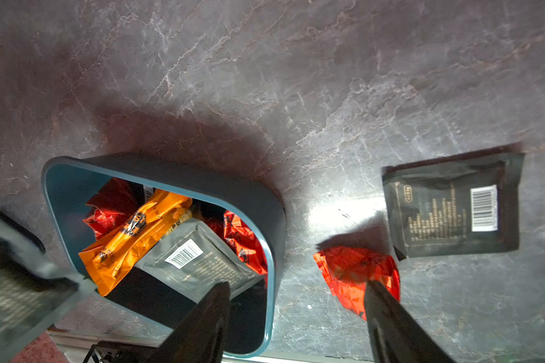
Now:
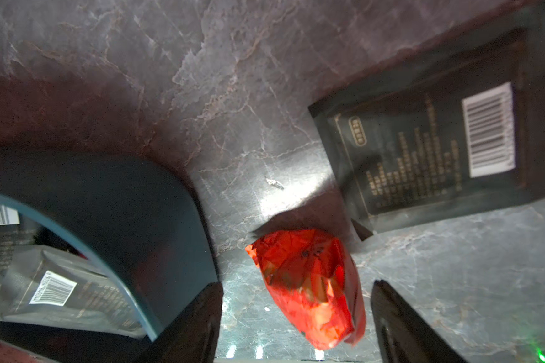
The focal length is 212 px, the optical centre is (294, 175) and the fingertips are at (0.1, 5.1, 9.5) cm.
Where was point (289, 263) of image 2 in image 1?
[352, 267]
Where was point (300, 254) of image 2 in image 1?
[359, 263]
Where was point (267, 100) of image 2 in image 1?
[354, 165]
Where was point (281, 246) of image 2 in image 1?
[344, 256]
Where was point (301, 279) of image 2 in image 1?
[367, 277]
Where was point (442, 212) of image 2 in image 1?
[453, 250]
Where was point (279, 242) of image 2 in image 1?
[342, 253]
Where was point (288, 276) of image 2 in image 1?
[355, 275]
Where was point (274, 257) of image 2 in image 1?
[340, 263]
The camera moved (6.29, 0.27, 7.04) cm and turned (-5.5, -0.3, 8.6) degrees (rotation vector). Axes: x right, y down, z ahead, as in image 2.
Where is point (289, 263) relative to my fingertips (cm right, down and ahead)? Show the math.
Same point in image 1: (352, 267)
Lens distortion: small
Corrected for the turn = (352, 267) rotated by (5.5, 0.3, -8.6) degrees = (362, 235)
Shift in x = 362 − 289 = 73 px
Pixels from centre = 362 − 294 = 68 px
Depth = (focal length × move right − pixels from centre × move ahead) ÷ shift = (212 × 6.29 − 68 × 7.04) ÷ 73 = (1333.48 − 478.72) ÷ 73 = 854.76 ÷ 73 = 11.7 cm
Right of the camera ≈ -0.3 cm
Down from the camera ≈ 4.5 cm
From the fingertips = (right, down, depth) − fingertips = (-0.3, 4.5, 11.7) − (0.1, 5.1, 9.5) = (-0.4, -0.6, 2.2) cm
Between the fingers? no
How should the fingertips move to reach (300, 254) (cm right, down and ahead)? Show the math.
Same point in image 1: (359, 263)
Lens distortion: small
Corrected for the turn = (359, 263) rotated by (5.5, 0.3, -8.6) degrees = (369, 230)
Shift in x = 369 − 300 = 69 px
Pixels from centre = 369 − 294 = 75 px
Depth = (focal length × move right − pixels from centre × move ahead) ÷ shift = (212 × 6.29 − 75 × 7.04) ÷ 69 = (1333.48 − 528) ÷ 69 = 805.48 ÷ 69 = 11.7 cm
Right of the camera ≈ 0.3 cm
Down from the camera ≈ 4.0 cm
From the fingertips = (right, down, depth) − fingertips = (0.3, 4.0, 11.7) − (0.1, 5.1, 9.5) = (0.2, -1.1, 2.2) cm
Between the fingers? no
